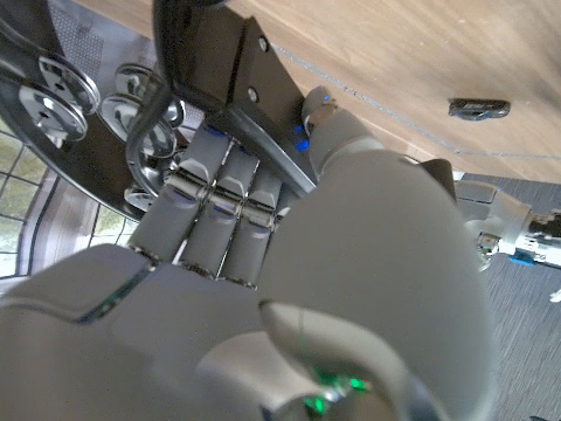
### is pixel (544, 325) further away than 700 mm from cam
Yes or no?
Yes

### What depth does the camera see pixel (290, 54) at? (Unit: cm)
I'd say 45.2 cm.

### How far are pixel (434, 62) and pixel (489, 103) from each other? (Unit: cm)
My estimate is 12.3 cm.

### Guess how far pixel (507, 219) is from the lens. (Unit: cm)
Close to 36.1 cm.

